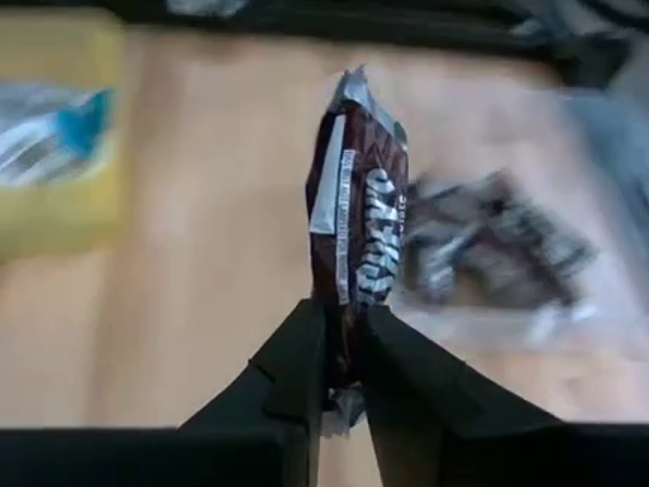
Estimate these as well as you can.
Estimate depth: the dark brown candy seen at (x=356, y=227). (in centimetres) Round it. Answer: 11 cm
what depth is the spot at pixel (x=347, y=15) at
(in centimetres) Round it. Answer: 41 cm
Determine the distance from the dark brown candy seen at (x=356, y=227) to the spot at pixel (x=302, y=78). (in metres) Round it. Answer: 0.31 m
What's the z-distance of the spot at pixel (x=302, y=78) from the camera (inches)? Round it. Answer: 15 in
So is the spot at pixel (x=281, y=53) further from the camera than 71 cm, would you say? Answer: no
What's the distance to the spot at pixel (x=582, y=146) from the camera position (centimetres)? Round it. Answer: 40 cm
